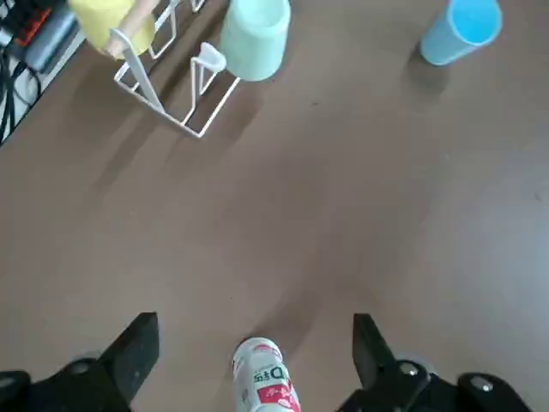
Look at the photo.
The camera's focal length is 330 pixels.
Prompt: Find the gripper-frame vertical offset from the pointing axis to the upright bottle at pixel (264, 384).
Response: Down by 14.5 centimeters

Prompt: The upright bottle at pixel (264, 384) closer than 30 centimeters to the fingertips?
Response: Yep

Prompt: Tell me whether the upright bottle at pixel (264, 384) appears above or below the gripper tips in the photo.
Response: Below

